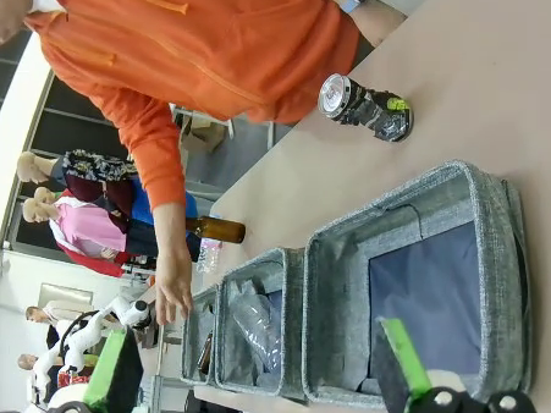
(1) Is point x=350, y=22 at less than 100 cm from the camera?
Solution: Yes
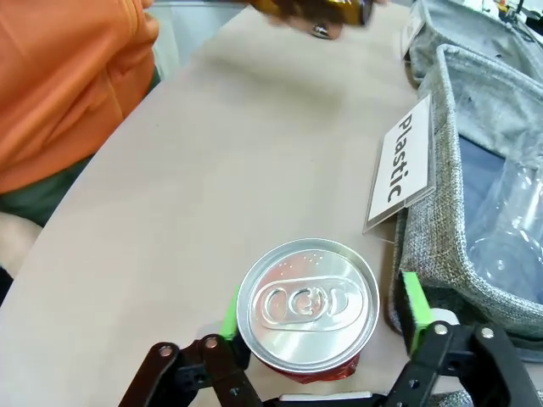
(2) Is point x=326, y=344 at less than 6 cm from the camera?
Solution: No
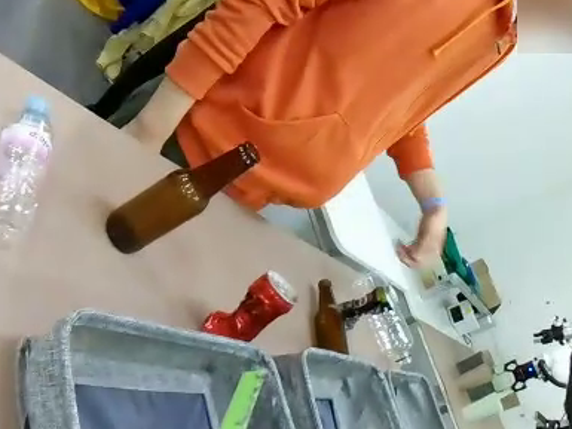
(3) Is point x=220, y=410 at less than 23 cm from the camera?
Solution: No
